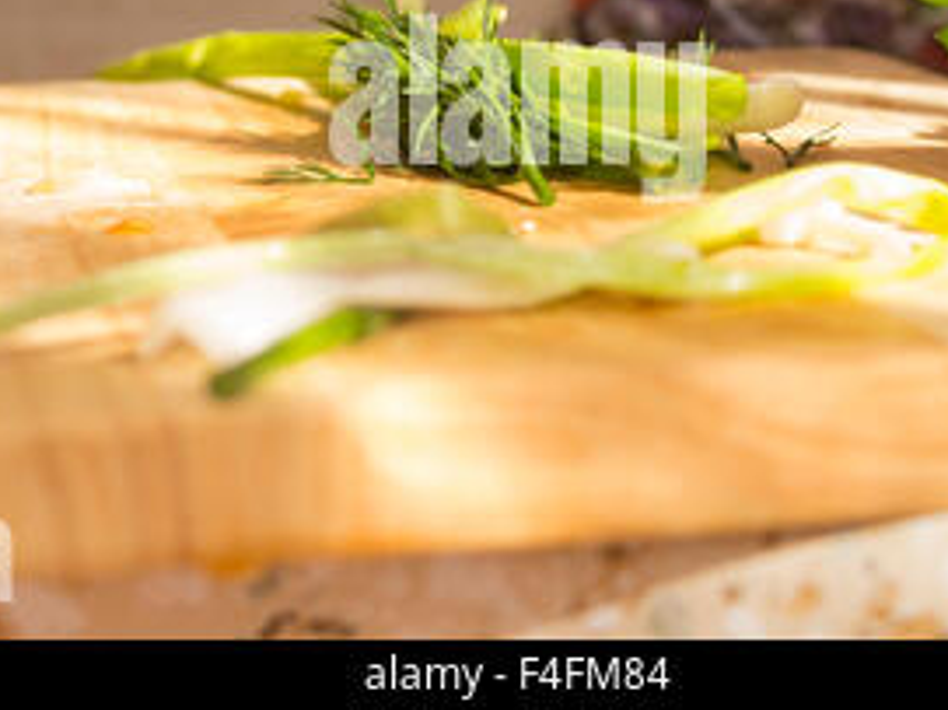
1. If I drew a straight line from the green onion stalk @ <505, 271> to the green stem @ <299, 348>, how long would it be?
3.6 centimeters
